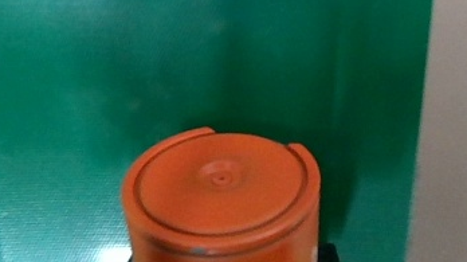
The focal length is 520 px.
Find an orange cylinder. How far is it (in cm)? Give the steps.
Position in the image: (220, 207)
Edges: (133, 259), (316, 259)
Size in the image = 316 - 133 = 183 px
Actual size ≈ 4.0 cm
Distance = focal length × actual size / size in the image = 520 × 4.0 / 183 = 11.4 cm
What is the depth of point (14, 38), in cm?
14.6
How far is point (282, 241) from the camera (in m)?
0.103
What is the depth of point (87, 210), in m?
0.160
